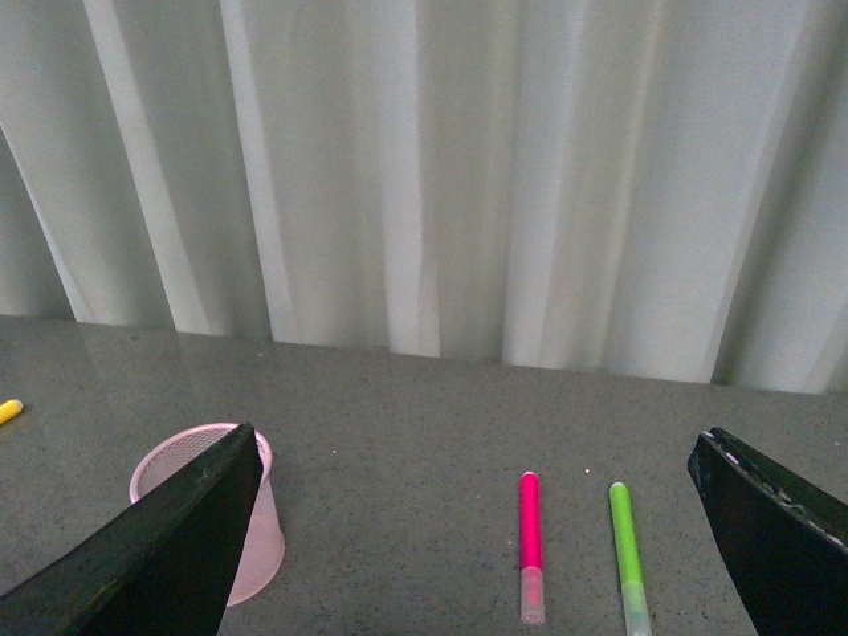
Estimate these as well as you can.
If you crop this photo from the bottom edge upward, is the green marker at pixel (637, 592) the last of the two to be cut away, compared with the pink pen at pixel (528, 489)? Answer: No.
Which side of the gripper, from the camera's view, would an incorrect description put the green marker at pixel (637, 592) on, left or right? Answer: Left.
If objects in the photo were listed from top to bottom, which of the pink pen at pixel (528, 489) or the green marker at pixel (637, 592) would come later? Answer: The green marker.
